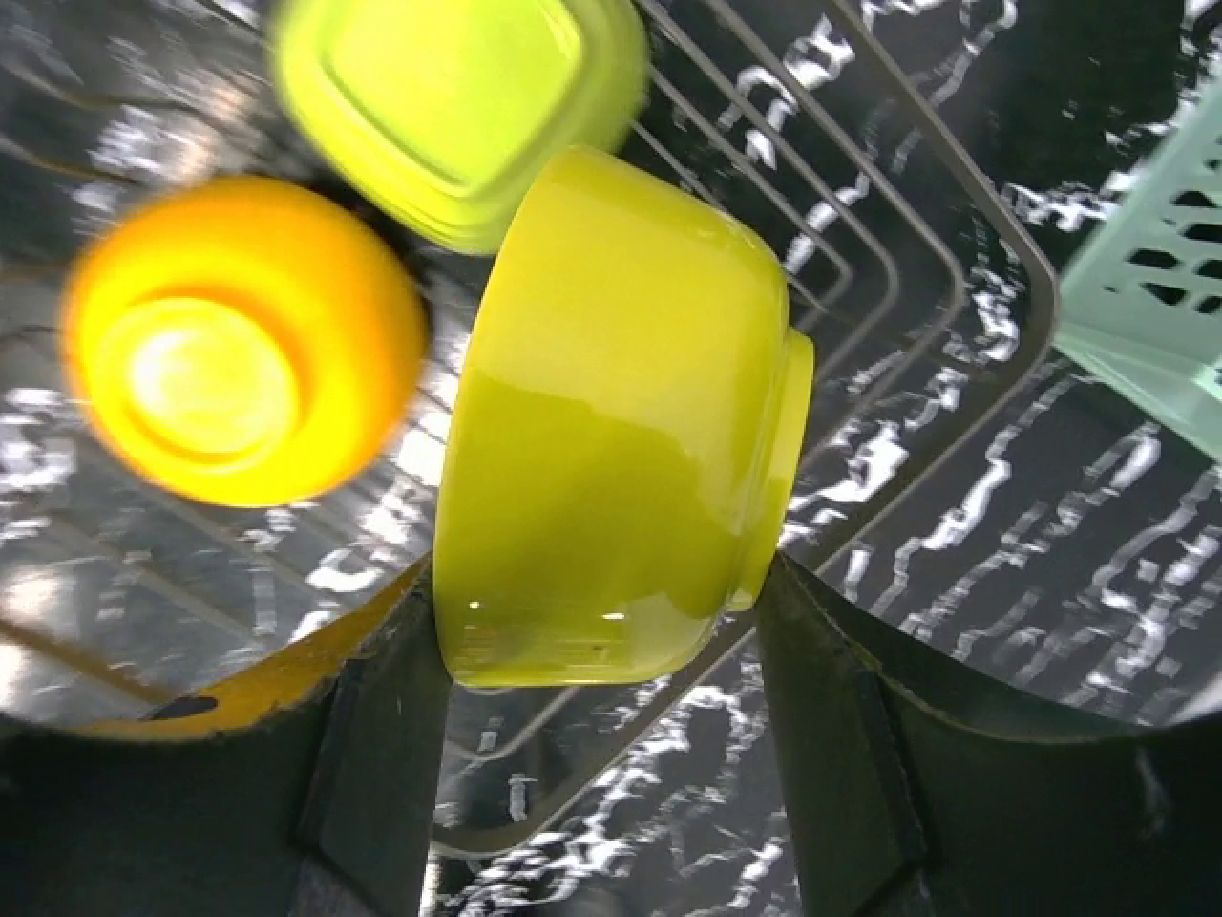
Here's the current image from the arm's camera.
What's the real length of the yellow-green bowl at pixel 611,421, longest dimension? 0.087 metres
